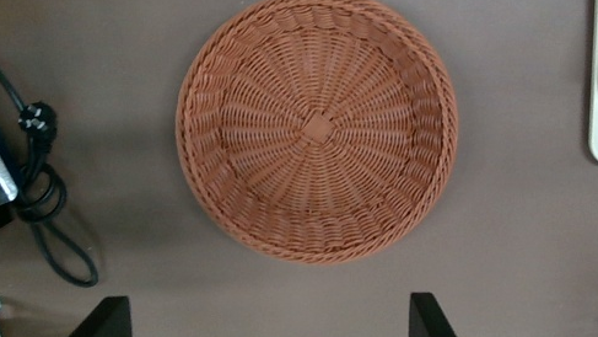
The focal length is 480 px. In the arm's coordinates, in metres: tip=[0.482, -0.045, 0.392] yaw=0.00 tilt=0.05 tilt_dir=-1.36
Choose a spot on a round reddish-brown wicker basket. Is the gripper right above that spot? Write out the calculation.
Round reddish-brown wicker basket: at (316, 124)
Going straight down, the gripper lands at: (316, 114)
Gap right in the picture ≈ 0.000 m
Gap up in the picture ≈ -0.012 m
Picture right, in the arm's axes = (cos(yaw), sin(yaw)) = (cos(0.00), sin(0.00)) = (1.000, 0.000)
Picture up, in the arm's axes = (-sin(yaw), cos(yaw)) = (0.000, 1.000)
Move = gap right * picture right + gap up * picture up = 0.000 * (1.000, 0.000) + (-0.012) * (0.000, 1.000) = (0.000, -0.012) m
Goal = tip + move = (0.482, -0.045) + (0.000, -0.012) = (0.482, -0.057) m
Length of the move = sqrt(0.000^2 + (-0.012)^2) = 0.012 m
Lined up (within 0.02 m)? 0.012 < 0.02, so yes
